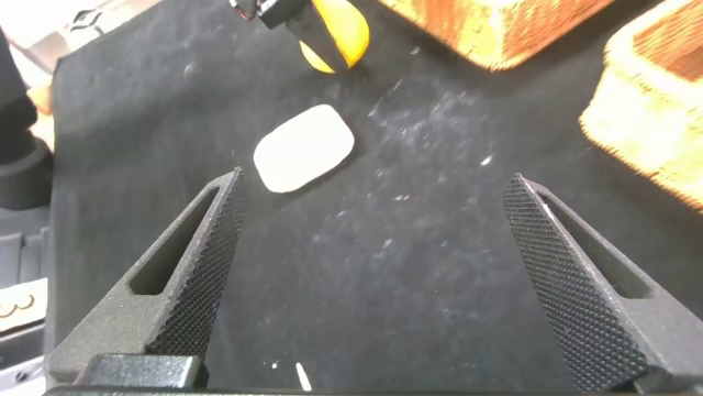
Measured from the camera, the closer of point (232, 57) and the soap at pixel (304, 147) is the soap at pixel (304, 147).
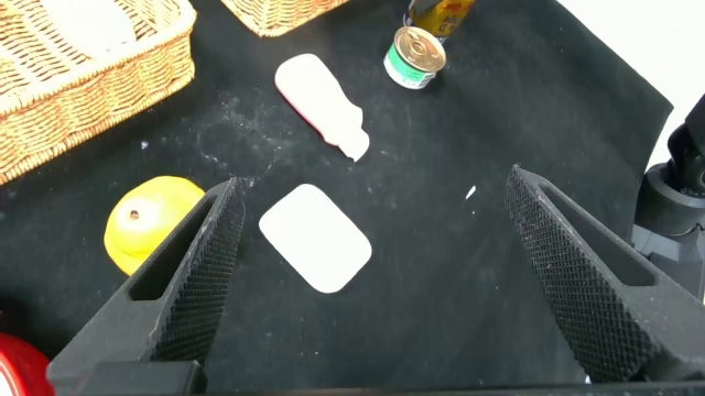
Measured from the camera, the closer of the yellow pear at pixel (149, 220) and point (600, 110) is the yellow pear at pixel (149, 220).
